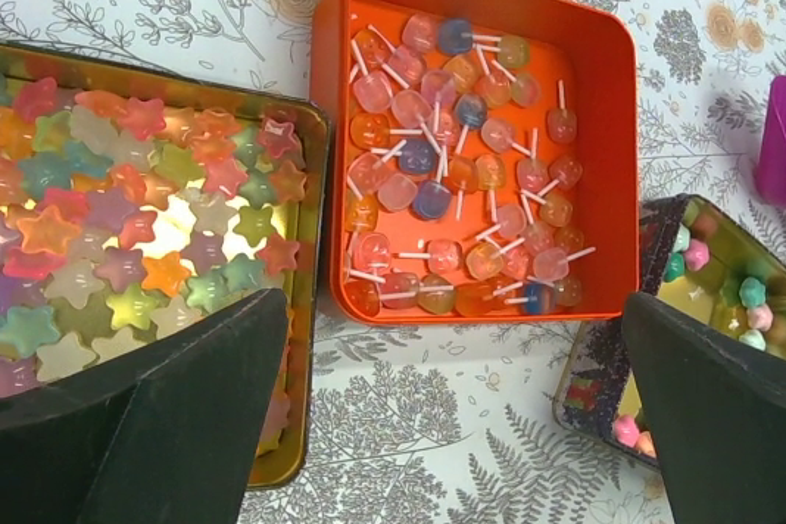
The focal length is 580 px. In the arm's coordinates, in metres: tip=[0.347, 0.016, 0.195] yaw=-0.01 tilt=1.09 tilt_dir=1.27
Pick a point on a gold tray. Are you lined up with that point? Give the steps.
Gold tray: at (24, 64)
Going straight down, the gripper lands at: (319, 308)
Gap right in the image: about -0.121 m
Gap up in the image: about 0.098 m
Image right, in the arm's axes = (cos(yaw), sin(yaw)) = (cos(-0.01), sin(-0.01)) = (1.000, -0.010)
Image up, in the arm's axes = (-sin(yaw), cos(yaw)) = (0.010, 1.000)
Move = gap right * image right + gap up * image up = -0.121 * (1.000, -0.010) + 0.098 * (0.010, 1.000) = (-0.120, 0.099) m
Target = tip + move = (0.347, 0.016) + (-0.120, 0.099) = (0.227, 0.115) m
Length of the move = sqrt((-0.120)^2 + 0.099^2) = 0.156 m
Lined up (within 0.02 m)? 0.156 >= 0.02, so no
